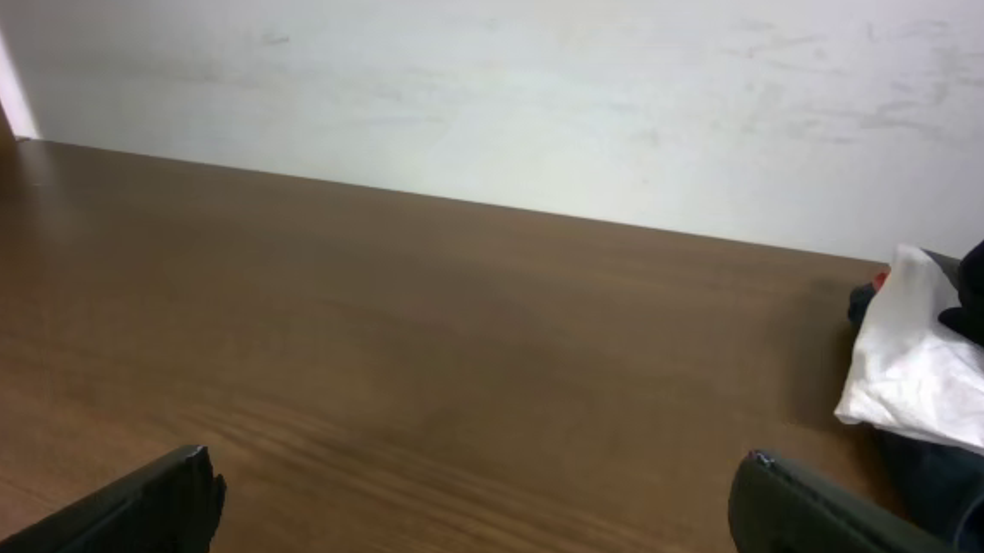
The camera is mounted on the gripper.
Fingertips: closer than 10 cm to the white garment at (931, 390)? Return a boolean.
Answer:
false
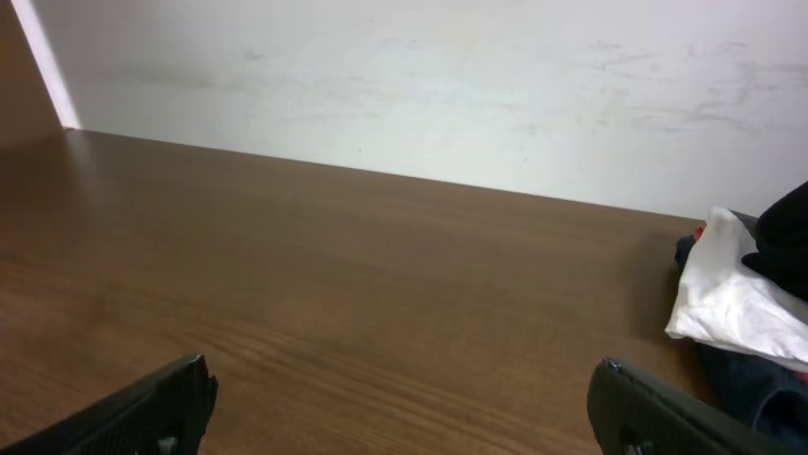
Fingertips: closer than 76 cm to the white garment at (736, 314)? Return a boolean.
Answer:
true
